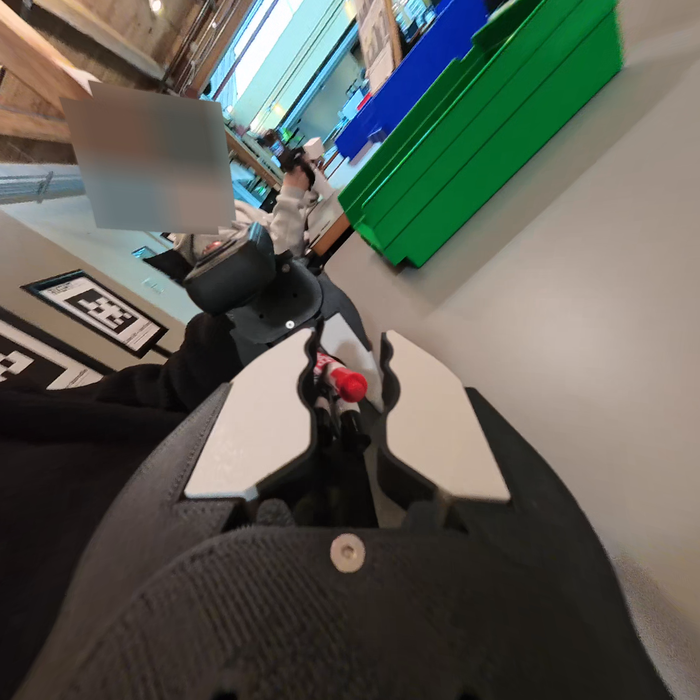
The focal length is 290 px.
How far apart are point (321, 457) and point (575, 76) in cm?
43.8

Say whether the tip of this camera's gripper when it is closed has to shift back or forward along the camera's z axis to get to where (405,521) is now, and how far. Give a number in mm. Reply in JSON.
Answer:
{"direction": "back", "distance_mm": 87}

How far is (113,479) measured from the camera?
301mm

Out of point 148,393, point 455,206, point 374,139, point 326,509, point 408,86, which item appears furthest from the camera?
point 374,139

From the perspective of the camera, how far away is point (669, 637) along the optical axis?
3.67 inches

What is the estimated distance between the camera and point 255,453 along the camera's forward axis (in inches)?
2.83

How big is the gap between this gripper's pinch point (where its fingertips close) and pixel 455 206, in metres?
0.260

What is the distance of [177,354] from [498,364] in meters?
0.390

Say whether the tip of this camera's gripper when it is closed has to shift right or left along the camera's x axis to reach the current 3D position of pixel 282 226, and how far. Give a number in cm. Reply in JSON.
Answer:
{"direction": "left", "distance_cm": 22.2}

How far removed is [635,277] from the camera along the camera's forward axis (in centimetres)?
16.5

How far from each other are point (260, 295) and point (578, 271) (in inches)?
8.73

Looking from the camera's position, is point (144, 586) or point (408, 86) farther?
point (408, 86)

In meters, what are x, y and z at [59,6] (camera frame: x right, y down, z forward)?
(-2.568, -3.038, 2.597)

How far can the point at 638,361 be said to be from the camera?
14.1cm

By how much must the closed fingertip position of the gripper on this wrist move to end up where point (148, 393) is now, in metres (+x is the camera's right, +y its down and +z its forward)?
(-0.266, 0.064, 0.242)

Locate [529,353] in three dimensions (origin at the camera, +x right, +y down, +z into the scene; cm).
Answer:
(11.3, 0.2, 18.5)

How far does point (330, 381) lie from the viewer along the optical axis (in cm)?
18.9

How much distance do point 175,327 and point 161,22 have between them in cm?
410.0

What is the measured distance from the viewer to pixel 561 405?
0.507 feet

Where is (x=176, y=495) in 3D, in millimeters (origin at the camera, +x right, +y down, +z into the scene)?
(-37, 31, 62)

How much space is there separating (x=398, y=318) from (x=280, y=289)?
5.84 inches

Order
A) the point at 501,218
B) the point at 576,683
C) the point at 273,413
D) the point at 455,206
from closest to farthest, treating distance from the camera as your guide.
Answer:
the point at 576,683 < the point at 273,413 < the point at 501,218 < the point at 455,206

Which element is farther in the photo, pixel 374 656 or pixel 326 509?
pixel 326 509

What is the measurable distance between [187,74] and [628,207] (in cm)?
649.6

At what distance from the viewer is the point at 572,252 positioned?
0.678 ft

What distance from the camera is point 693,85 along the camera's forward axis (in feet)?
0.698

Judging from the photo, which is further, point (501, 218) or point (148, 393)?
point (148, 393)
